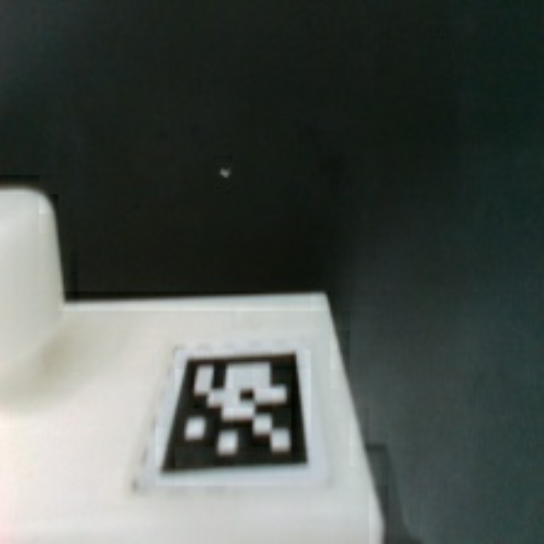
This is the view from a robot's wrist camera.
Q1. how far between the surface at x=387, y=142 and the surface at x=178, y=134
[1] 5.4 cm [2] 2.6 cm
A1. 1

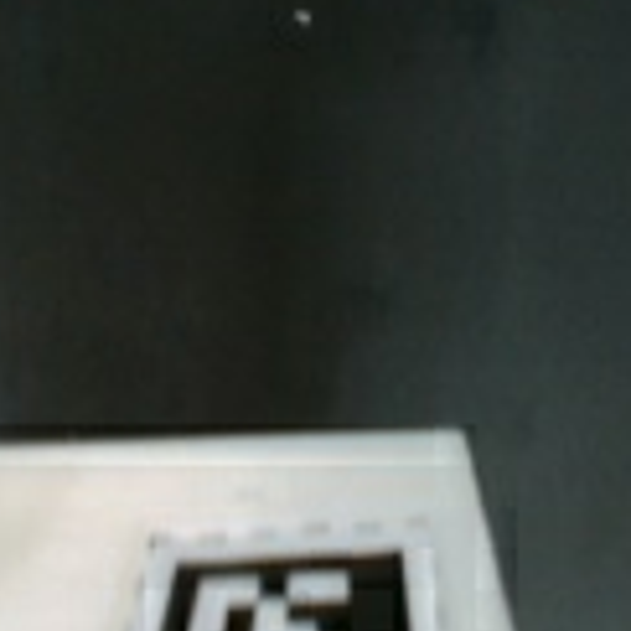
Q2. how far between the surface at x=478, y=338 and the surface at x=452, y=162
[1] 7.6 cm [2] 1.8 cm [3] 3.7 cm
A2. 2

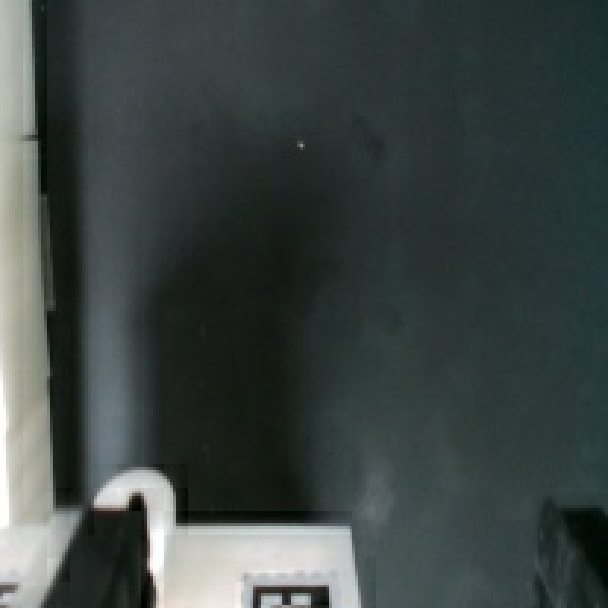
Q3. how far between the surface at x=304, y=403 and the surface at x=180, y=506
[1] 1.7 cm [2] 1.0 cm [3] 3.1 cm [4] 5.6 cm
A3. 4

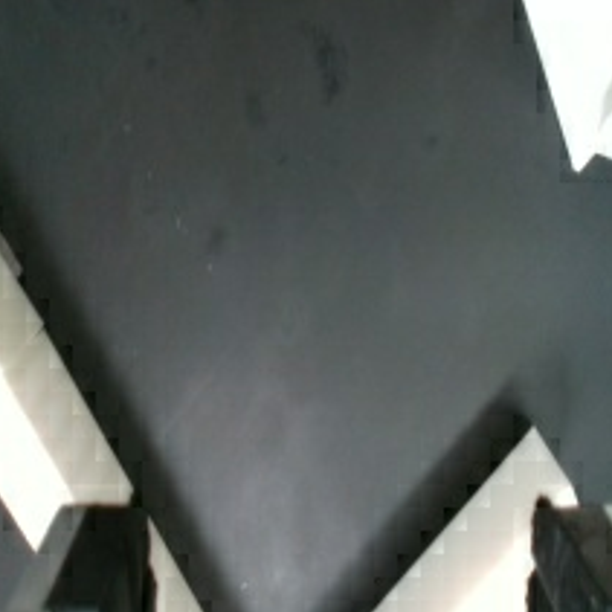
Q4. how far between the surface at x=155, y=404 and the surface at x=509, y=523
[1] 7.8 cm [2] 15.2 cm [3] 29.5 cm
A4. 2

